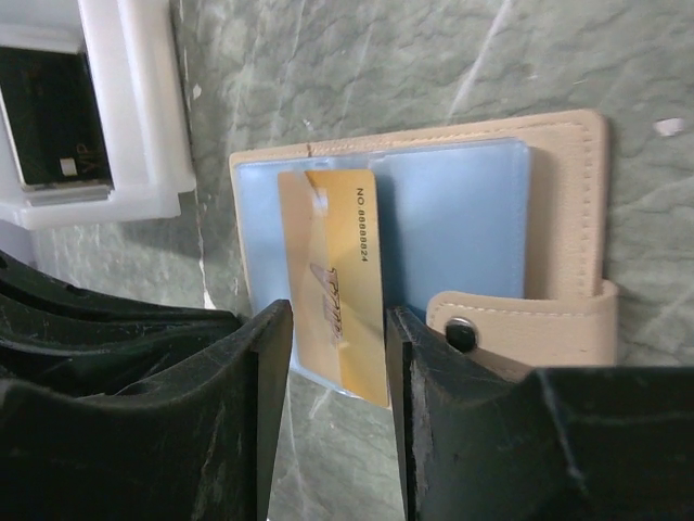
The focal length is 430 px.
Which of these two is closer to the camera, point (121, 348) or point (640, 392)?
point (640, 392)

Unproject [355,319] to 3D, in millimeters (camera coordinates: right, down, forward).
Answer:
(0, 23, 155)

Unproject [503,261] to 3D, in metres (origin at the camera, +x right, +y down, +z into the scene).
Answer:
(0.039, 0.001, 0.113)

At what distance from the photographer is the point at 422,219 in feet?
0.42

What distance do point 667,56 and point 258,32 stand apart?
144 millimetres

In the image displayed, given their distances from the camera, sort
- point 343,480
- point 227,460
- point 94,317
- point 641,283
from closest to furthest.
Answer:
point 227,460, point 641,283, point 94,317, point 343,480

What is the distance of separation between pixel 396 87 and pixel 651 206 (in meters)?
0.08

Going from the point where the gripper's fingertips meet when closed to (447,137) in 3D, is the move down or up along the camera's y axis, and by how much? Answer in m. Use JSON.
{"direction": "up", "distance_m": 0.051}

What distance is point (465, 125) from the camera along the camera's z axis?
12.1 centimetres

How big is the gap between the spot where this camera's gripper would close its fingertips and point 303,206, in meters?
0.04

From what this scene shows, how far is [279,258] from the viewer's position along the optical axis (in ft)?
0.60

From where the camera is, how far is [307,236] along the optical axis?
0.539 feet

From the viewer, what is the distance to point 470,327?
116 millimetres

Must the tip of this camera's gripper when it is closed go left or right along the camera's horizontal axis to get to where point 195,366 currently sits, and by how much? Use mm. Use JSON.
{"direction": "left", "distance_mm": 30}

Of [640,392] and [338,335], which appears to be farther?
[338,335]

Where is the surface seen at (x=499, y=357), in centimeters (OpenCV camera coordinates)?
(3.8, 2.6, 11.2)

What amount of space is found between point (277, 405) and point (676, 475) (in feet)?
0.34

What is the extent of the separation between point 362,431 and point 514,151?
0.14 metres

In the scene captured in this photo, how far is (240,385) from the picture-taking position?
3.24 inches

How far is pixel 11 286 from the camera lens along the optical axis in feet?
0.50

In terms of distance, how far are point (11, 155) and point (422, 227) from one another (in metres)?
0.30

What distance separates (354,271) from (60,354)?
0.11m

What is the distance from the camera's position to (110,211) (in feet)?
0.65

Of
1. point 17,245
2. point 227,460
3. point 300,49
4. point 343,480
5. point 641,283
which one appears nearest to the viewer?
point 227,460

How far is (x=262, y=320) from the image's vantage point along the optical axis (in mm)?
119

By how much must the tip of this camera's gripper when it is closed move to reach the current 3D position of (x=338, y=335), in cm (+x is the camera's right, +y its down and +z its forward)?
(-0.3, 1.3, 1.5)

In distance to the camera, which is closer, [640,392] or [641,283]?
[640,392]
